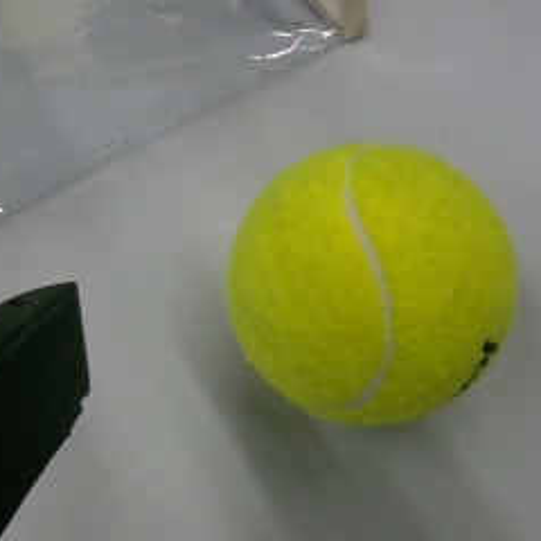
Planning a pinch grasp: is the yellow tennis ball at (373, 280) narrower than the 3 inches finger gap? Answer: yes
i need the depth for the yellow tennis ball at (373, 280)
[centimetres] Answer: roughly 8.9 centimetres
